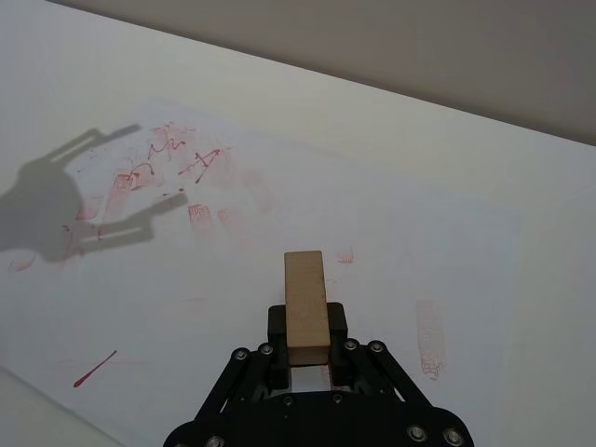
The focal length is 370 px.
depth check: the stamp @ (306, 300) vs the surface at (169, 238), which is farther
Answer: surface at (169, 238)
Depth ordering question: the surface at (550, 420) in front of the paper @ (391, 214) relative to the camera?
Answer: yep
how far away is the surface at (497, 139) from the camera in this shot
In inches, please.
Answer: 9.8
Find the distance between the surface at (399, 217) and the camera. In inches, please.
Answer: 8.5
How much distance separates the camera from the surface at (527, 161) (inches)?
Answer: 9.4
